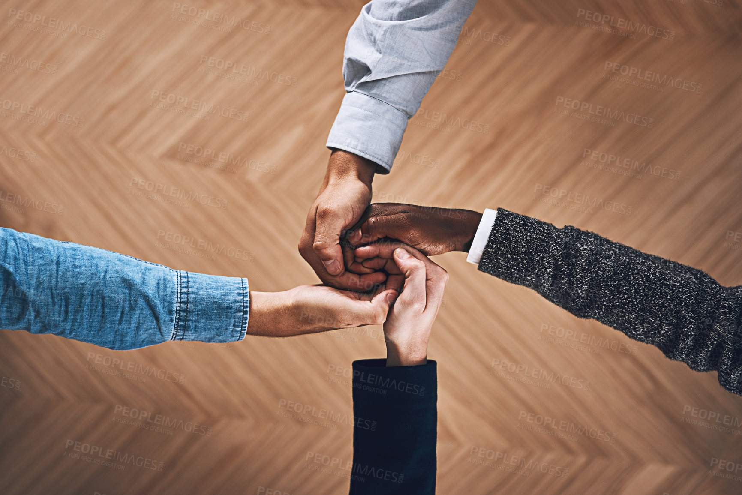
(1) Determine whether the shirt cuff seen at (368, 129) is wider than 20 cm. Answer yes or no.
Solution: no
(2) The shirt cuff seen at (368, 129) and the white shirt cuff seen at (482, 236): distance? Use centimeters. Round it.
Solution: around 23 cm
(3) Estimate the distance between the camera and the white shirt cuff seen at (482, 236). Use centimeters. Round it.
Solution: around 68 cm
